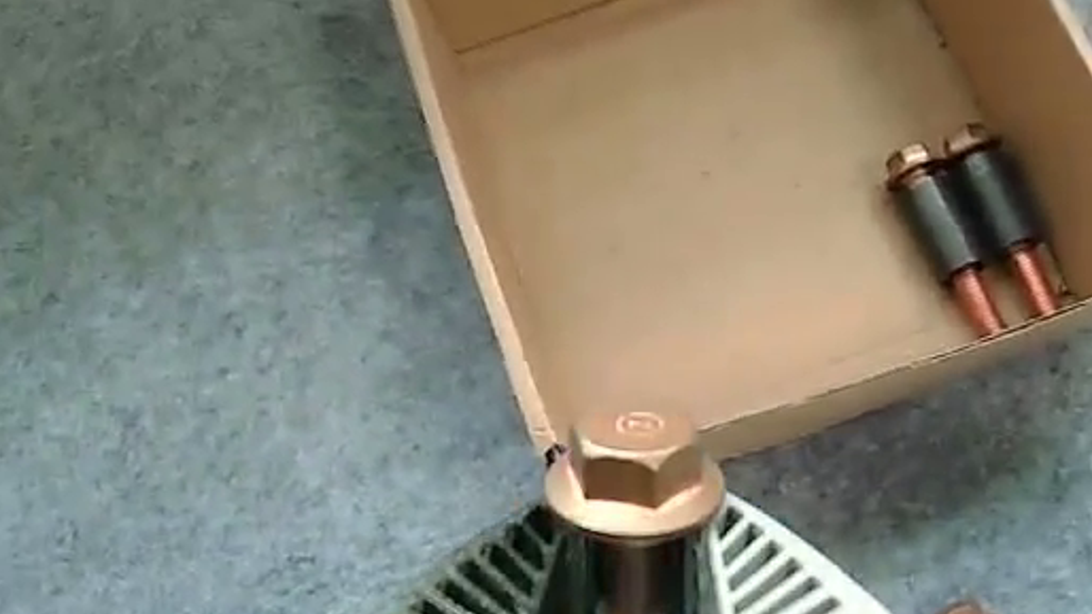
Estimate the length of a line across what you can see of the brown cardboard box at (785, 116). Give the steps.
Physical size ~ 17.7 cm
Edges: (459, 225), (1074, 21)
Apparent size = sqrt((1074 - 459)**2 + (225 - 21)**2) = 648 px
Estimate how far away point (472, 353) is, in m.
0.321
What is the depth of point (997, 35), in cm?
29.8
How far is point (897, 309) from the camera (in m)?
0.310
